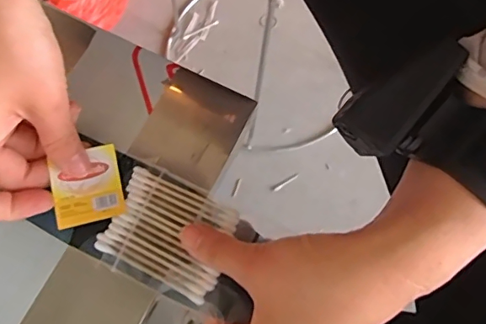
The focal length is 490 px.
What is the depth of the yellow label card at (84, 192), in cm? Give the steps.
Edges: (86, 149), (100, 221)
Actual size ~ 4.3 cm
Size in pixels = sqrt((100 - 86)**2 + (221 - 149)**2) = 73 px
Depth = focal length * actual size / size in pixels = 490 * 4.3 / 73 = 28.9 cm
